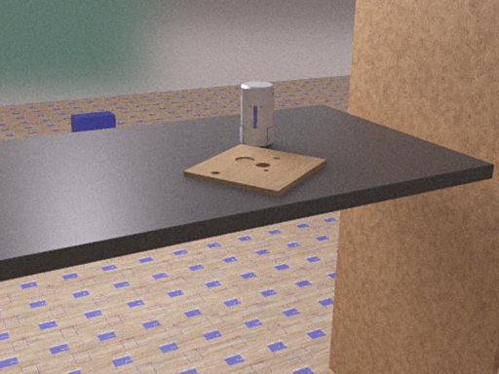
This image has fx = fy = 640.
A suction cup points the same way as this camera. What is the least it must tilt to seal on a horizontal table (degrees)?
70°
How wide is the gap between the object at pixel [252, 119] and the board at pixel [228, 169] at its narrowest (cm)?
1.4 cm
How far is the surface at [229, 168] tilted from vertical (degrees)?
90°
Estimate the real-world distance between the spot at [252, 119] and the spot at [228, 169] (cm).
17.7 cm
